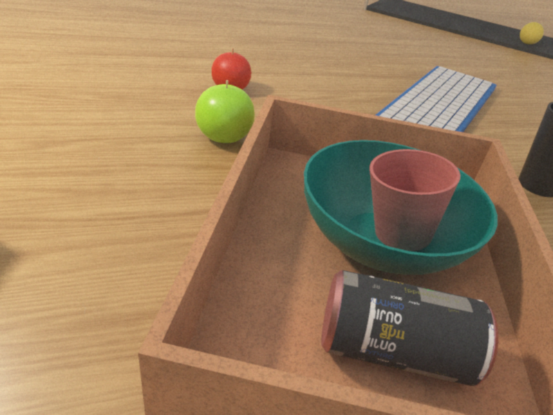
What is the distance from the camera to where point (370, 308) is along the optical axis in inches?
12.77

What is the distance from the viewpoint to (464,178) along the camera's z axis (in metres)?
0.486

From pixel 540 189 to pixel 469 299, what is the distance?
344mm

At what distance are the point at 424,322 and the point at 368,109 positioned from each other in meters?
0.512

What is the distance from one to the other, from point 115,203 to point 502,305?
0.412 m

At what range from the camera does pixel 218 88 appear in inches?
22.71

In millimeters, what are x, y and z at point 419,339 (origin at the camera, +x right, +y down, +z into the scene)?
(103, 96, 319)

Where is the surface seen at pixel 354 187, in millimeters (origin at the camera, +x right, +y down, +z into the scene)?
(93, -23, 526)

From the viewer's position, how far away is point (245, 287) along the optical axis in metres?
0.407

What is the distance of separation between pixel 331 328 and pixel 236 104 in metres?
0.339

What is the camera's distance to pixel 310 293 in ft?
1.349

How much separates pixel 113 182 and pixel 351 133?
0.994 ft

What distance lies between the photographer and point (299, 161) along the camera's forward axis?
1.950ft

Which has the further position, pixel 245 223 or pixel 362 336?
pixel 245 223

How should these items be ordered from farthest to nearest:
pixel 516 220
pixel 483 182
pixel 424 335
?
pixel 483 182 > pixel 516 220 > pixel 424 335

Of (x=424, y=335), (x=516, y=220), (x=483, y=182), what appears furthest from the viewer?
(x=483, y=182)

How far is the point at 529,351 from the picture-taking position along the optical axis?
0.374 metres

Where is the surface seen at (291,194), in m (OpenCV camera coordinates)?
(0.018, -0.016, 0.533)

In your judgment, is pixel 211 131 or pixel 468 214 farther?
pixel 211 131

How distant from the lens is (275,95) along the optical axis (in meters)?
0.763

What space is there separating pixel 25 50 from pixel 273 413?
2.568 feet

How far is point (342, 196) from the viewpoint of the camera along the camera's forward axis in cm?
51.6

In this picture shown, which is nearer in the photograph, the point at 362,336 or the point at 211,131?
the point at 362,336
